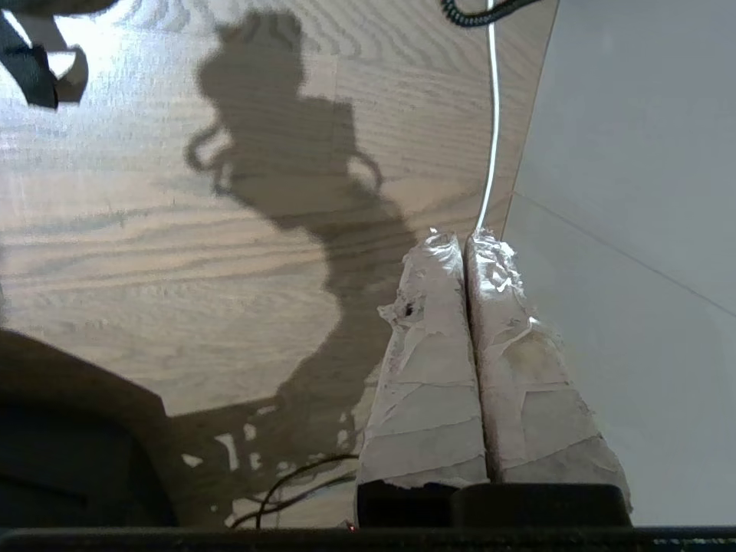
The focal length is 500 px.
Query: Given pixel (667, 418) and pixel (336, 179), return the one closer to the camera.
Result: pixel (667, 418)
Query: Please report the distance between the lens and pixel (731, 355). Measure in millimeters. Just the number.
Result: 423
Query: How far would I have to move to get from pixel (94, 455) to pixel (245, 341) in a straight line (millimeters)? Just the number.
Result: 229
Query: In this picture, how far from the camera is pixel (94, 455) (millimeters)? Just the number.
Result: 467
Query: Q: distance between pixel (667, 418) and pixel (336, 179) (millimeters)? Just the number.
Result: 458
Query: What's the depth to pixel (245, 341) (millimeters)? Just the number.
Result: 666
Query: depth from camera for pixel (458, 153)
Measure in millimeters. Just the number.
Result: 651
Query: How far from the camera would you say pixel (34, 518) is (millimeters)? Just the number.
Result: 368
